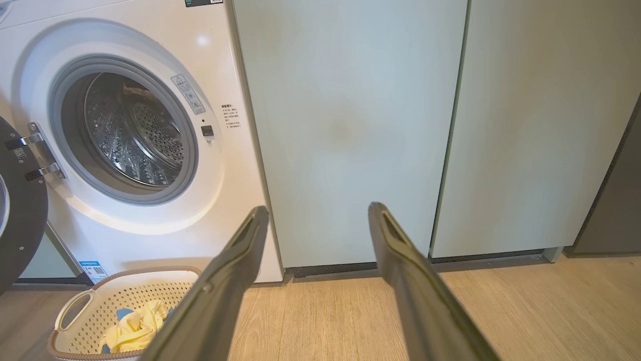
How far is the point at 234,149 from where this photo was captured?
53.8 cm

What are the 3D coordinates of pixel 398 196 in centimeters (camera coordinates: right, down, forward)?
(19.1, 4.2, 59.8)

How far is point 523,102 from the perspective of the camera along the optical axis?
0.495m

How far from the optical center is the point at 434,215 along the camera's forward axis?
625 millimetres

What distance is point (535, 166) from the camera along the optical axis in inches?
22.11

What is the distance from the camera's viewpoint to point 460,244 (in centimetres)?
66.8

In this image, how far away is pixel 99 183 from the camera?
23.50 inches

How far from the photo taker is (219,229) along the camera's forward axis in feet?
2.086

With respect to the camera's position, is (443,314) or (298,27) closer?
(443,314)

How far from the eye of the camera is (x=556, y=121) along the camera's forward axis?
513 millimetres

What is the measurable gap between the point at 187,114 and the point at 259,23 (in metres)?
0.239

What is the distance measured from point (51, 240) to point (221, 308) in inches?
36.74

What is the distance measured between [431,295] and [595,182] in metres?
0.832

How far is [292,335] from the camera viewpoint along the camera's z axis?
61.0 cm

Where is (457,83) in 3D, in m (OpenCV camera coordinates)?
(0.277, -0.189, 0.486)

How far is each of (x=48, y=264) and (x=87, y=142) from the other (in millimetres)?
434

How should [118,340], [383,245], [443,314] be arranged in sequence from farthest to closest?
[118,340] > [383,245] > [443,314]

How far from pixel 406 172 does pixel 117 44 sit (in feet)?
2.115

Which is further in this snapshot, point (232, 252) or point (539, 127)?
point (539, 127)

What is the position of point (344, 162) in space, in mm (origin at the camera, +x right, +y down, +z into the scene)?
(57, -37, 556)

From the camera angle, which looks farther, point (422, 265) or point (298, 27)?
point (298, 27)

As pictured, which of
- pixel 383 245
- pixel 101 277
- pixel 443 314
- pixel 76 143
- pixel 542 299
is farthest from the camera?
pixel 101 277

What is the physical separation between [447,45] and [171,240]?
78.3cm
